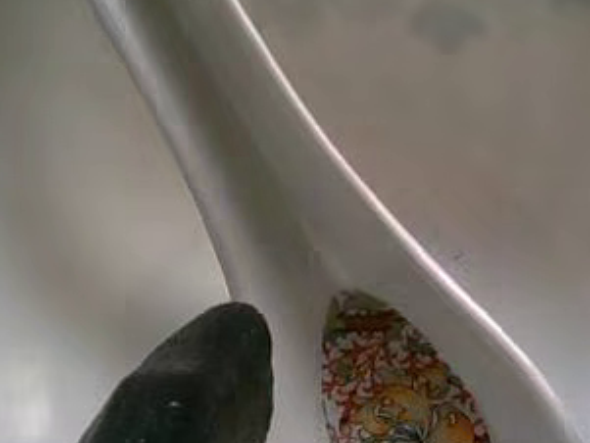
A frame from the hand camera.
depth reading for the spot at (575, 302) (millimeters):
122
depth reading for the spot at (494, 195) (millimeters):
127
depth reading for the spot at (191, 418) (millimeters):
70
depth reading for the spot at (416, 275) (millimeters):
119
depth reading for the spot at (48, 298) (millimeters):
125
